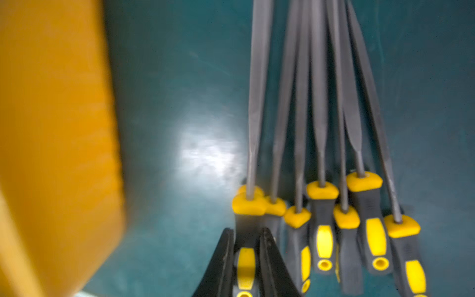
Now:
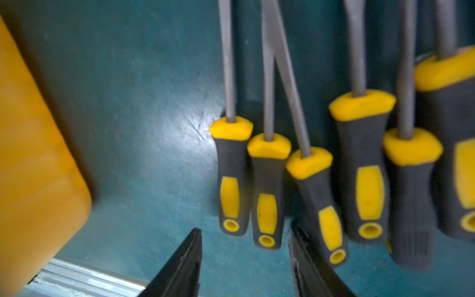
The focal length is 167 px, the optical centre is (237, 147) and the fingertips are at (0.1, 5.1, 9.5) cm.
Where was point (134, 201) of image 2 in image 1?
[158, 231]
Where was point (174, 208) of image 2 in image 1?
[191, 240]
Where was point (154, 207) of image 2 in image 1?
[174, 237]
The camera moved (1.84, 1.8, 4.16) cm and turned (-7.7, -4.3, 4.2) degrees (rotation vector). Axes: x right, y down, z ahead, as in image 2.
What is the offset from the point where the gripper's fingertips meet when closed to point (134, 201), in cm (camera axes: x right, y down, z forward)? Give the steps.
Same point in image 1: (158, 231)
Lens distortion: small
Corrected for the turn = (158, 231) rotated by (7.7, 4.3, -4.2) degrees = (182, 207)
Disparity in x = 182 - 134 = 48 px
Pixels from centre = 182 - 237 = -55 px
Depth = (focal length * move right - pixels from centre * move ahead) / disparity = (167 * 1.84 - (-55) * 4.16) / 48 = (307.28 - (-228.8)) / 48 = 536.08 / 48 = 11.2 cm
Right of the camera ~ -7.0 cm
Down from the camera ~ 3.4 cm
From the fingertips = (right, down, depth) - fingertips = (-7.0, 3.4, 11.2) - (0.1, 5.1, 9.5) = (-7.1, -1.7, 1.7) cm
Between the fingers? no
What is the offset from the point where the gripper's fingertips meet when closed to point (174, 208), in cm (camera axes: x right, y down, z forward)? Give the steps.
Same point in image 1: (191, 240)
Lens distortion: small
Corrected for the turn = (191, 240) rotated by (7.7, 4.3, -4.2) degrees = (212, 214)
Disparity in x = 212 - 174 = 38 px
Pixels from centre = 212 - 237 = -25 px
Depth = (focal length * move right - pixels from centre * move ahead) / disparity = (167 * 1.84 - (-25) * 4.16) / 38 = (307.28 - (-104)) / 38 = 411.28 / 38 = 10.8 cm
Right of the camera ~ -4.1 cm
Down from the camera ~ 3.7 cm
From the fingertips = (right, down, depth) - fingertips = (-4.1, 3.7, 10.8) - (0.1, 5.1, 9.5) = (-4.2, -1.4, 1.3) cm
Between the fingers? no
